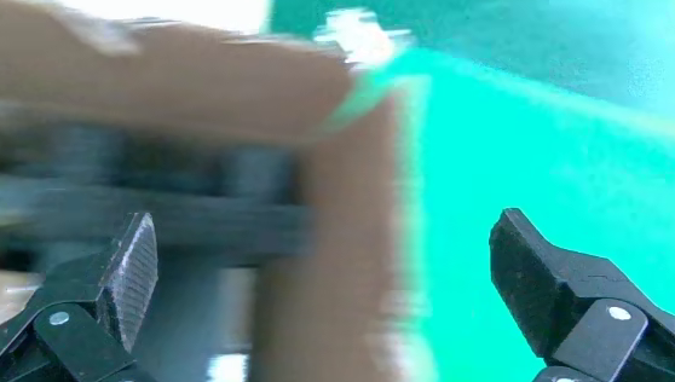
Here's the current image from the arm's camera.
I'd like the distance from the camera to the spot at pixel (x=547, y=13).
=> 24.5 inches.
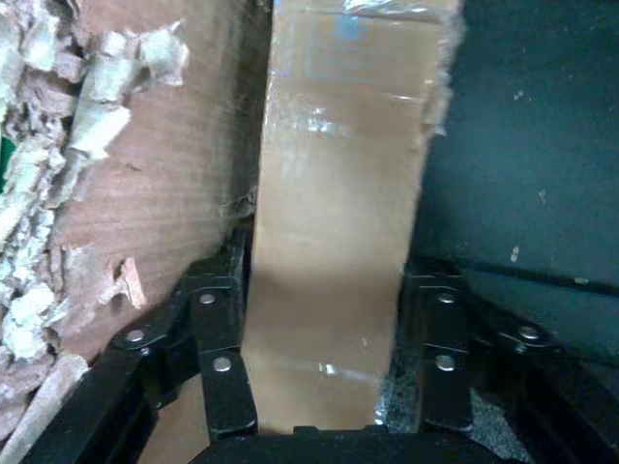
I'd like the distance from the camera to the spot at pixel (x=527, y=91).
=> 9.5 inches.
